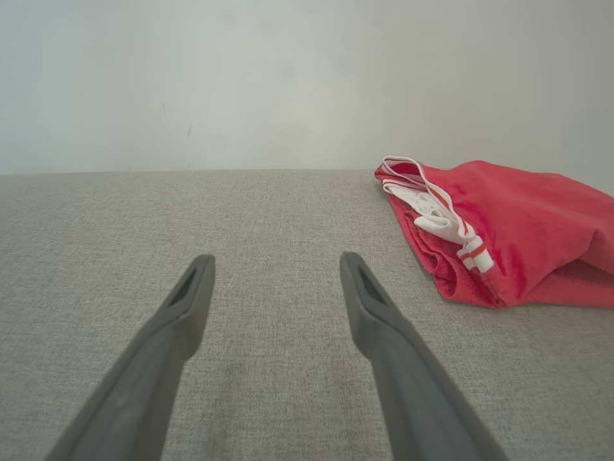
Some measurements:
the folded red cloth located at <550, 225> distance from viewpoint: 18.9cm
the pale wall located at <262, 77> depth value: 45.8cm
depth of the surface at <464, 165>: 30.3cm
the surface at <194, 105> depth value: 47.3cm
